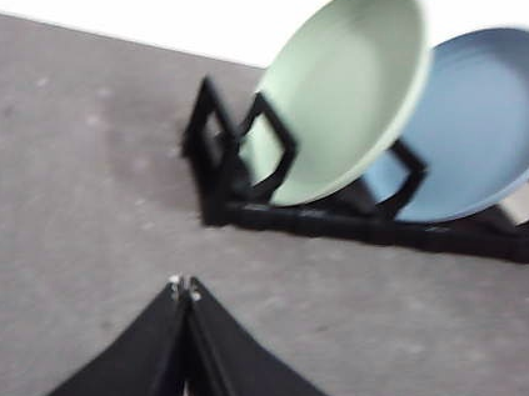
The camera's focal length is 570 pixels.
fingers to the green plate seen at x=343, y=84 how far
Right now, the green plate is 392 millimeters from the gripper tips.

